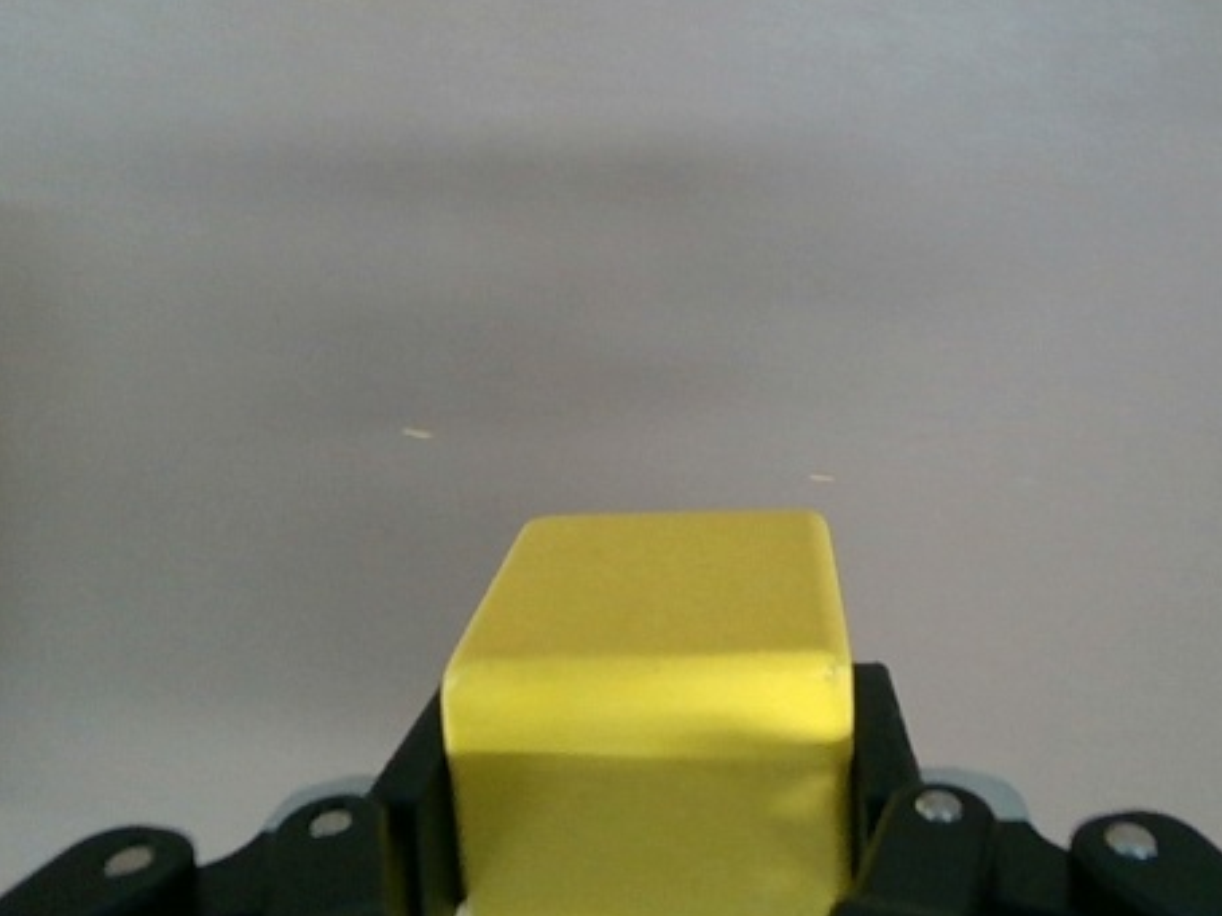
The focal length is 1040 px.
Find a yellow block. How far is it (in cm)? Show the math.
Location: (648, 691)
Opposite edges: (447, 742), (850, 742)
Apparent span = 850 - 447 = 403 px
Physical span ≈ 5.1 cm
Depth = focal length * physical span / apparent span = 1040 * 5.1 / 403 = 13.2 cm
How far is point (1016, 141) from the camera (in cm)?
48.5
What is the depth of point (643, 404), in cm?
52.4
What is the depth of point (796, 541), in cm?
16.6
